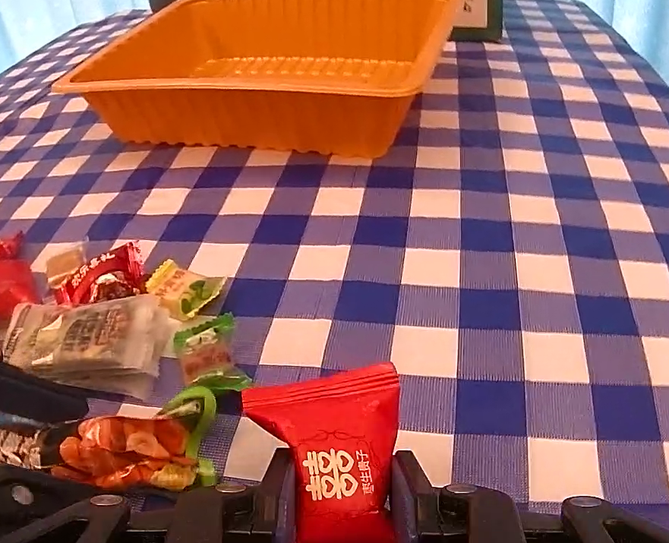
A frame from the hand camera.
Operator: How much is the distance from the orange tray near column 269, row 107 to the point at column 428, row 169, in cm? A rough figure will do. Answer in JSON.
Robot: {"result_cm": 10}
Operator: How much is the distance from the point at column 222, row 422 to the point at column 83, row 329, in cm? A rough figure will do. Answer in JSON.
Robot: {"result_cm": 8}
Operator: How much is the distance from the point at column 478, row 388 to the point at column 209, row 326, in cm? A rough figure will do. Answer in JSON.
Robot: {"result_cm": 11}
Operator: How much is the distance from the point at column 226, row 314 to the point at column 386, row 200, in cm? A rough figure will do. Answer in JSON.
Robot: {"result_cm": 12}
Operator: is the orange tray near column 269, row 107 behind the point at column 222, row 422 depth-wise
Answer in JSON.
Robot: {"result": true}
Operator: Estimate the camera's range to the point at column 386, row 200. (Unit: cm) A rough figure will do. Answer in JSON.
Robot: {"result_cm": 32}
